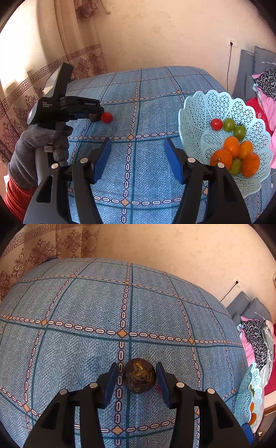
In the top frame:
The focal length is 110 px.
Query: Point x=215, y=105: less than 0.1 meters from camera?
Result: No.
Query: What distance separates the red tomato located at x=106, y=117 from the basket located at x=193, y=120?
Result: 0.187 meters.
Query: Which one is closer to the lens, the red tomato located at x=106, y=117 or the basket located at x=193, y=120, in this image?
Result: The basket.
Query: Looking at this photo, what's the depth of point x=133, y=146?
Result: 0.196 meters.
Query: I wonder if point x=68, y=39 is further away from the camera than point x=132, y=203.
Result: Yes.
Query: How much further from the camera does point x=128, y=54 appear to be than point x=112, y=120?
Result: 0.749 meters.
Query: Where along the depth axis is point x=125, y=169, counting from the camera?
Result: 0.164 meters.
